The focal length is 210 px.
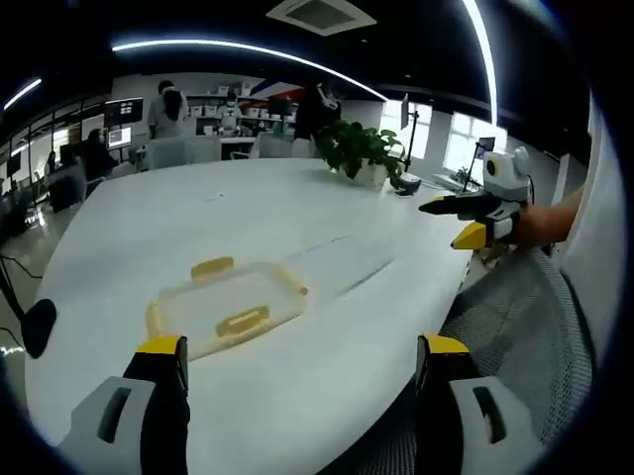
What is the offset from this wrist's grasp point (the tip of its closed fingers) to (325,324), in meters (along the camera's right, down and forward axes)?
(0.018, 0.048, 0.108)

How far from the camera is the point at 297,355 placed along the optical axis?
0.190 meters

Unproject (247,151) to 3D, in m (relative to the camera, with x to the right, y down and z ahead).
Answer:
(-1.115, -1.510, 3.262)

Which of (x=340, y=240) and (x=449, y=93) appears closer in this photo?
(x=340, y=240)

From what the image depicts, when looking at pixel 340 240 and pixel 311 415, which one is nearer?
pixel 311 415

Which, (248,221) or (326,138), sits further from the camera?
(326,138)

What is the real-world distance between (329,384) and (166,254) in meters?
0.308

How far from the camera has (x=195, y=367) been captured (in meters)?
0.152

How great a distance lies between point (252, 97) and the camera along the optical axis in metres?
4.188

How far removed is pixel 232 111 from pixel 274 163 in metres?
4.229

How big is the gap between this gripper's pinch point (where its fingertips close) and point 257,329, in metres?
0.108

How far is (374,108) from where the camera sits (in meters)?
4.980

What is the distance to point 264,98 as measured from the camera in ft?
14.083

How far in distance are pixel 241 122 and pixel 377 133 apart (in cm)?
457.3

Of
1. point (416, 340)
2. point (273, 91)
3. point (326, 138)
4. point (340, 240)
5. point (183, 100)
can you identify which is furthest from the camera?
point (273, 91)

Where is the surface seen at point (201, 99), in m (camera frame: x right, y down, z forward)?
(-2.608, -3.315, 3.616)

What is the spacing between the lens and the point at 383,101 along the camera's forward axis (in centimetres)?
470.3

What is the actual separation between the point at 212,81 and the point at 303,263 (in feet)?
18.187

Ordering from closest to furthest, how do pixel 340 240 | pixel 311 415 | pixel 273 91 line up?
pixel 311 415
pixel 340 240
pixel 273 91

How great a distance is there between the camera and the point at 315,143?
1458mm

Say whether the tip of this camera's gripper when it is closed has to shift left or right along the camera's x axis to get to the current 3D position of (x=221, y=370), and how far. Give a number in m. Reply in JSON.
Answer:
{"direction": "left", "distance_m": 0.084}

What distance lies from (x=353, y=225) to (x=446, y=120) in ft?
17.895

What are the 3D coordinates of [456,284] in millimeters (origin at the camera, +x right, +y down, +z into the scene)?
(283, 88, 336)

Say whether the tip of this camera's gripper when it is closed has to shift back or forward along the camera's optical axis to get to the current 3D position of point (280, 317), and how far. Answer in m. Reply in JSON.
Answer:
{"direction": "forward", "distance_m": 0.107}

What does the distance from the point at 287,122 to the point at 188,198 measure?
3798mm

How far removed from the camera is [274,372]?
169mm

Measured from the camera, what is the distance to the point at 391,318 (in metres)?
0.250
